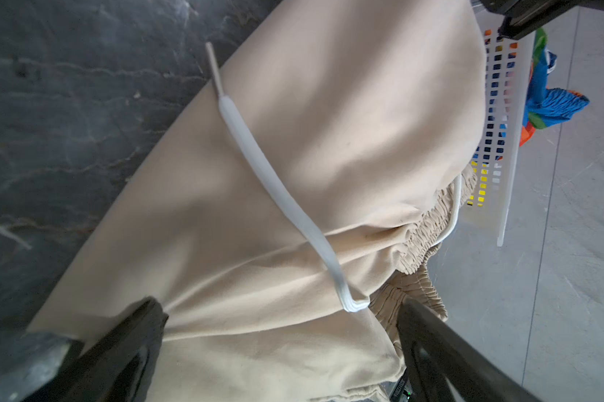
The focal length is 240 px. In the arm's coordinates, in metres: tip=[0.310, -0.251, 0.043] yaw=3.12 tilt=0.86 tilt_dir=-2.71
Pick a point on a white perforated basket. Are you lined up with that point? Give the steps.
White perforated basket: at (493, 162)
Where the gripper would land if lowered straight down: (248, 302)
Gap right in the image: about 0.406 m
Gap up in the image: about 0.043 m
Image right, in the arm's axes = (cos(yaw), sin(yaw)) = (cos(3.12), sin(3.12)) = (-1.000, 0.022)
Image up, in the arm's axes = (-sin(yaw), cos(yaw)) = (-0.022, -1.000)
Move = gap right * image right + gap up * image up = 0.406 * (-1.000, 0.022) + 0.043 * (-0.022, -1.000) = (-0.407, -0.034) m
Goal = tip + move = (0.310, -0.251) + (-0.407, -0.034) = (-0.097, -0.285) m
Length of the move = sqrt((-0.407)^2 + (-0.034)^2) = 0.408 m
Lined up (within 0.02 m)? 0.408 >= 0.02, so no
